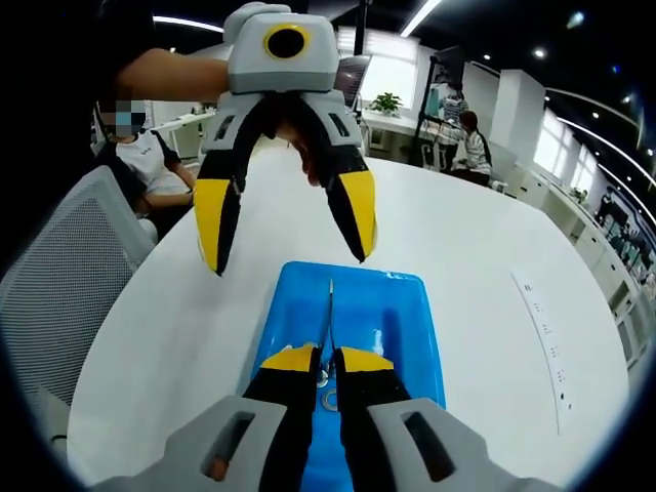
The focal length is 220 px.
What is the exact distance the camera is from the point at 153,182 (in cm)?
61.4

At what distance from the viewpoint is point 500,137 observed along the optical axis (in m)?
2.540

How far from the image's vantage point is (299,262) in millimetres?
180

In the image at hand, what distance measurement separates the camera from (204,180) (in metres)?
0.099

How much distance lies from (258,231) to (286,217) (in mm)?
51

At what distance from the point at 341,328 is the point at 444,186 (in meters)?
0.519

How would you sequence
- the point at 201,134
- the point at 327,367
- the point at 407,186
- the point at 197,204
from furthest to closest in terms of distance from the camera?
the point at 201,134 → the point at 407,186 → the point at 327,367 → the point at 197,204

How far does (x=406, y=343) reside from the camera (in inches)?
6.62

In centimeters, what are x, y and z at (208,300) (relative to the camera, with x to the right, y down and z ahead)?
(-12.9, 5.4, 19.9)

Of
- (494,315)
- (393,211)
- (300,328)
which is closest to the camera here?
(300,328)

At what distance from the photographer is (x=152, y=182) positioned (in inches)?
23.99

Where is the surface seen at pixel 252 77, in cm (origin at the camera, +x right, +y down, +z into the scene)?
(-5.2, -11.7, 10.4)

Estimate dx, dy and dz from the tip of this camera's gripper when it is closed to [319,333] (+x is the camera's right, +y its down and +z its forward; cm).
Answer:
(-1.4, 1.4, 6.1)

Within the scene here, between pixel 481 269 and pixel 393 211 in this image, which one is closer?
pixel 481 269

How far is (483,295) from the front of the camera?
23.7 centimetres

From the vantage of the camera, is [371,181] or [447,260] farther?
[447,260]

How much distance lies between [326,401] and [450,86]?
2.033m

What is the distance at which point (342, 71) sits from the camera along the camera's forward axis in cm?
63.8

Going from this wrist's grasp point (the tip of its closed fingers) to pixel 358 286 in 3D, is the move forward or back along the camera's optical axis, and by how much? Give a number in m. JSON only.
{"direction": "forward", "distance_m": 0.064}

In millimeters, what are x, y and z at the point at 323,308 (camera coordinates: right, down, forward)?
(-7, 56, 205)

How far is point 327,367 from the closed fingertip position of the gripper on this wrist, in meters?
0.048

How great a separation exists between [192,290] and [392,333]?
0.217 meters

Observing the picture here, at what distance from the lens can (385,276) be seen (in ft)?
0.597

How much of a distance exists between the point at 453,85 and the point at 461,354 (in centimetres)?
195.8

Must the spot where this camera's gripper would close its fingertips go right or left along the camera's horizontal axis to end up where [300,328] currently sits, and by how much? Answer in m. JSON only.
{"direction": "left", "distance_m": 0.031}

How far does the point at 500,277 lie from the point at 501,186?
1.901 metres
